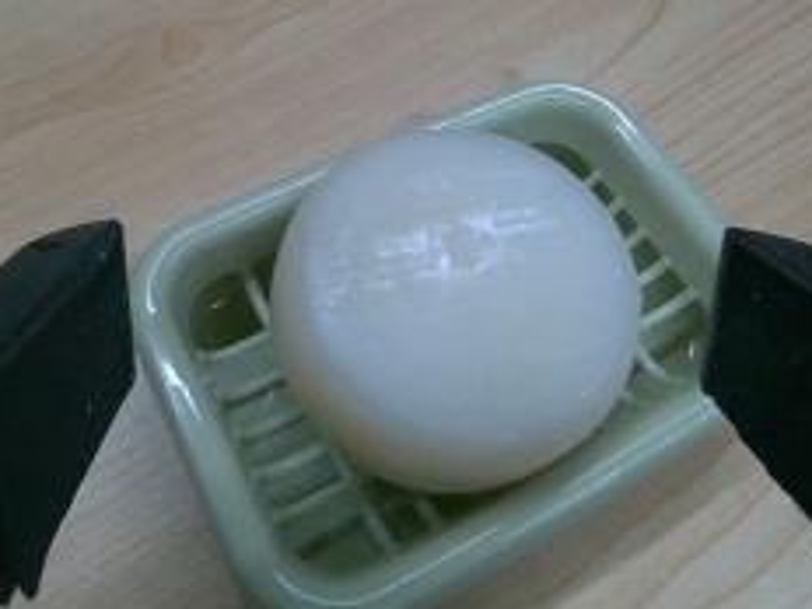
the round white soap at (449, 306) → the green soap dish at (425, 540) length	0.042 m
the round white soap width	0.064 m
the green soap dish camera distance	0.132 m
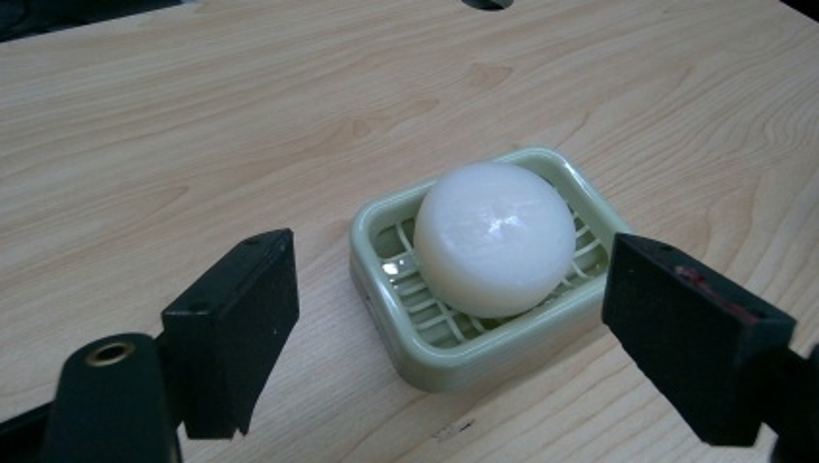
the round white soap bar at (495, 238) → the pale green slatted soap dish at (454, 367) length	0.052 m
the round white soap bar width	0.065 m
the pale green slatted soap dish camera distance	0.159 m
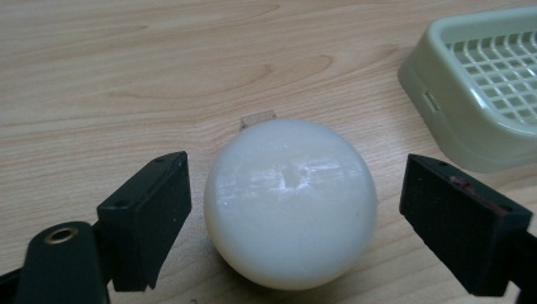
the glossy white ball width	0.062 m
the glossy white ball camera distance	0.097 m
